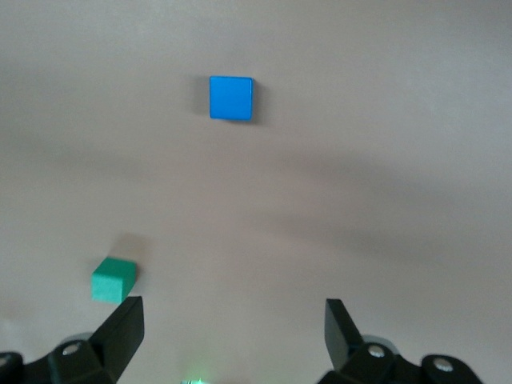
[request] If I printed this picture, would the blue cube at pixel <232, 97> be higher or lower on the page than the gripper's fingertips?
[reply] higher
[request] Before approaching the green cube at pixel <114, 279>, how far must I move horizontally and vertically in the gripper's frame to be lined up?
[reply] left 20.7 cm / down 10.7 cm
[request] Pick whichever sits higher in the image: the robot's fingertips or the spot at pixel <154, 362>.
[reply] the robot's fingertips
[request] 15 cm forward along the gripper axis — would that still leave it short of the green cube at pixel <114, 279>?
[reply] yes
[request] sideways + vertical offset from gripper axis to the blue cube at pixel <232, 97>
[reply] left 1.7 cm / up 14.8 cm
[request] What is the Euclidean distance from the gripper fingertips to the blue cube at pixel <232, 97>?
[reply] about 26.5 cm
